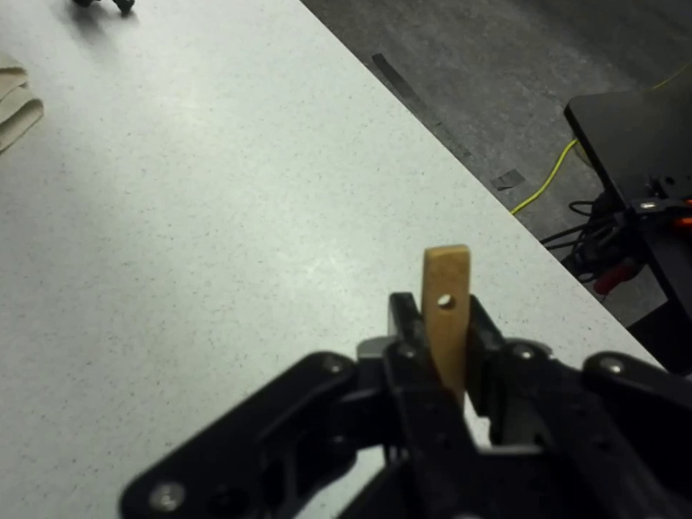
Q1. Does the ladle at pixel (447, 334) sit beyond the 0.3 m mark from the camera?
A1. No

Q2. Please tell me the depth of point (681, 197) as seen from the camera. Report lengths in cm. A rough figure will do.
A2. About 60 cm from the camera.

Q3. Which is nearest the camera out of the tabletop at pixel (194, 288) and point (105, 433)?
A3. Closer: point (105, 433)

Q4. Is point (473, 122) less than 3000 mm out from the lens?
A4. Yes

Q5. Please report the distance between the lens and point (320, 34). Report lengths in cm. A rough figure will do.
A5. Around 51 cm.

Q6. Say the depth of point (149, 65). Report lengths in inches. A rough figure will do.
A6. 18 in, roughly.

